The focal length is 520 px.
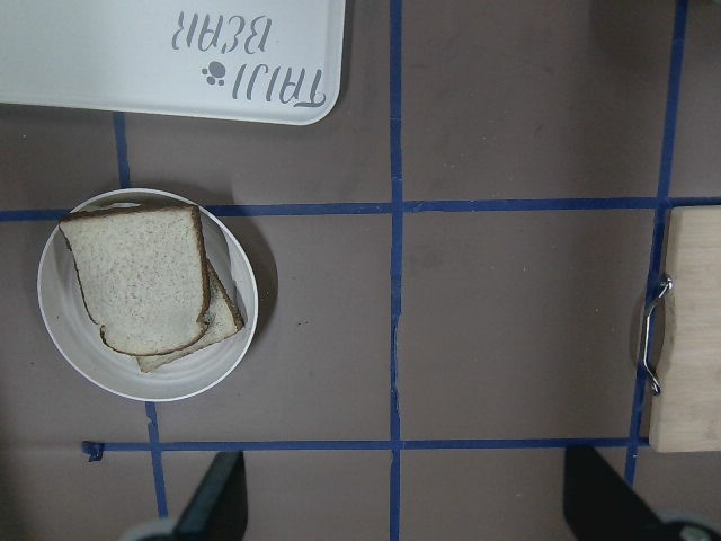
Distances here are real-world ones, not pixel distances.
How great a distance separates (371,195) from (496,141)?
11.9 centimetres

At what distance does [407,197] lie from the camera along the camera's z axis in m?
0.47

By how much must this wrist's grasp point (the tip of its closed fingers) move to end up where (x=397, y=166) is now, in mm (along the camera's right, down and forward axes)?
(19, -150, 304)

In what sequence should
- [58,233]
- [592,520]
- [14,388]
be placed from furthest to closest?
[14,388]
[58,233]
[592,520]

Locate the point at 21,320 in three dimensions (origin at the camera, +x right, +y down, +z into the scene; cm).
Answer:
(-33.2, 4.9, 50.8)

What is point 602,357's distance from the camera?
1.645ft

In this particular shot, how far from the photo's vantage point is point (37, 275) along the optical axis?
1.632 ft

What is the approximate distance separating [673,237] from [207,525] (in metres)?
0.47

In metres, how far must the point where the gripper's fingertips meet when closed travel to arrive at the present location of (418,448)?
0.39

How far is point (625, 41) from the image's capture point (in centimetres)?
43.7

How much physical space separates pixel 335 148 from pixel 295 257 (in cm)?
10.6

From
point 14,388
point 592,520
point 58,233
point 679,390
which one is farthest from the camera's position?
point 14,388

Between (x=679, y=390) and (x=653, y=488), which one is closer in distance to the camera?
(x=679, y=390)

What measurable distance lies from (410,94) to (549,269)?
0.664ft

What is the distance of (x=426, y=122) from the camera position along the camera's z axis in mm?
456

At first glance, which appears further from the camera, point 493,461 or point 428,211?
point 493,461

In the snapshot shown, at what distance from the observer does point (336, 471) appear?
0.54 meters

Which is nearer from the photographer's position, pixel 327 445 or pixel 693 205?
pixel 693 205

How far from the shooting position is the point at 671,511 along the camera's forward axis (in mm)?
538

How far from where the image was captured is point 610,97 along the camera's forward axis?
17.61 inches

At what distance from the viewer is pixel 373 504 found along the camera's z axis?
0.54 meters

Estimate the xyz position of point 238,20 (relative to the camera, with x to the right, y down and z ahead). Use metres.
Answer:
(-0.104, -0.209, 0.439)

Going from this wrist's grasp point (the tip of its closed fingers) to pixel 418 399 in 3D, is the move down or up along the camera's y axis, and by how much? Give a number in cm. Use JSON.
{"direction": "down", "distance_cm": 6.9}

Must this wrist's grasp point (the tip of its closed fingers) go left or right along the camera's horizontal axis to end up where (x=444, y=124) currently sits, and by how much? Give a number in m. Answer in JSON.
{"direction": "right", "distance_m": 0.059}

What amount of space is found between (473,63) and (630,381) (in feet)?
1.09

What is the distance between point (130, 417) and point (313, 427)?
7.33 inches

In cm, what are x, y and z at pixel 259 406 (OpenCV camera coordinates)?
(-10.3, 13.5, 52.2)
